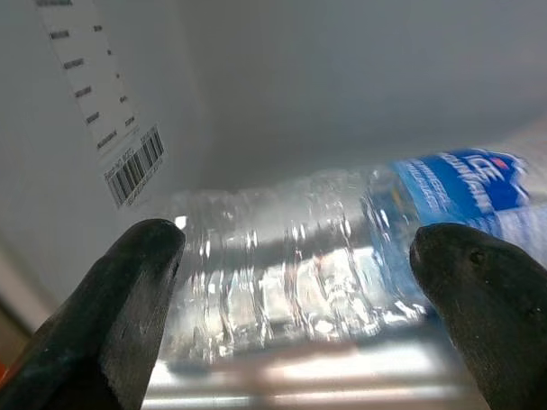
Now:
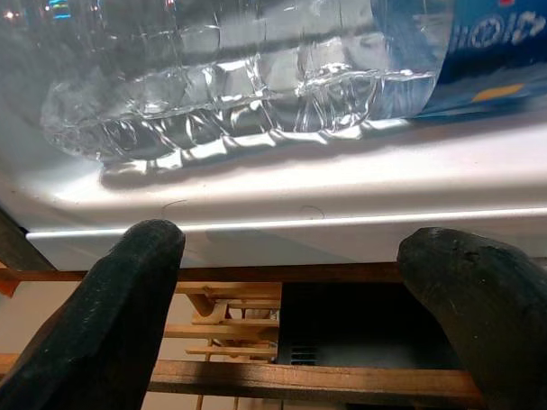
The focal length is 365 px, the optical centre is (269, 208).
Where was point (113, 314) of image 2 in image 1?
on the gripper
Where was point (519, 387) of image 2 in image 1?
on the gripper
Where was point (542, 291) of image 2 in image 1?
on the gripper
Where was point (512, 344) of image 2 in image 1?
on the gripper
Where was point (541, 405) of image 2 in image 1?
on the gripper
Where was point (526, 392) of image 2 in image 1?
on the gripper
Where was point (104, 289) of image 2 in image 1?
on the gripper
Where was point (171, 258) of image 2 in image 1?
on the gripper
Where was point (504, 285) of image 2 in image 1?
on the gripper
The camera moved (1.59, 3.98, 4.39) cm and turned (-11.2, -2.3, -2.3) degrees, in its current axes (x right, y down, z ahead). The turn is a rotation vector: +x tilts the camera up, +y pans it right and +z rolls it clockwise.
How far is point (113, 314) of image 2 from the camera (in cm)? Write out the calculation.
In image 1: it moves with the camera, so can't triangulate
Depth by eye ≈ 6.1 cm
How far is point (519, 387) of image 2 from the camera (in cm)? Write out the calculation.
In image 1: it moves with the camera, so can't triangulate
Depth by eye ≈ 6.4 cm
